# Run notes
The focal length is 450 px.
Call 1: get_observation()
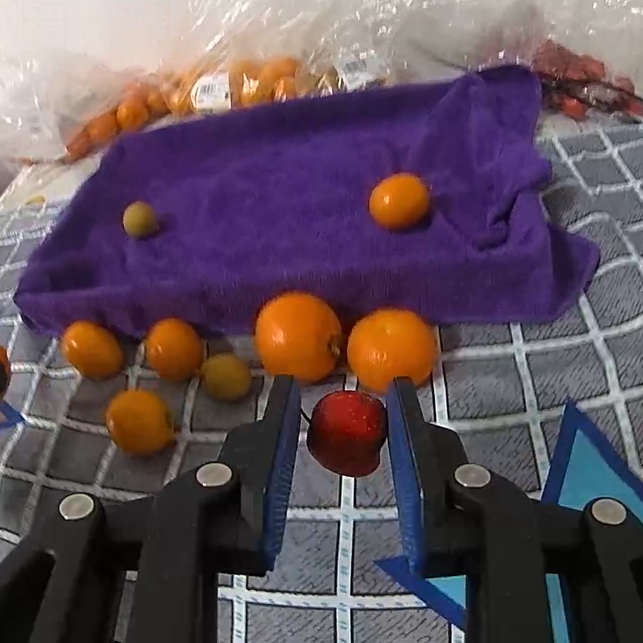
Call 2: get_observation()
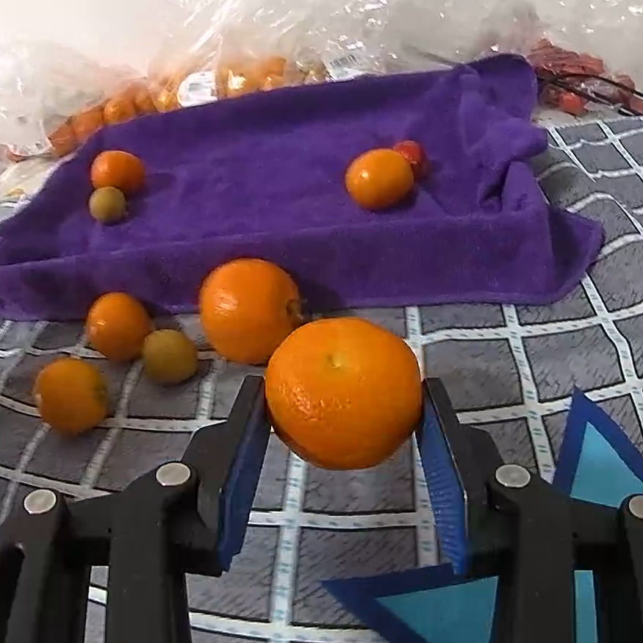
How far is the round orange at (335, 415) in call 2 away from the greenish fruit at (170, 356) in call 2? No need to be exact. I get 4 inches.
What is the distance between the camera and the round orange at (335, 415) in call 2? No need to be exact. 4 inches from the camera.
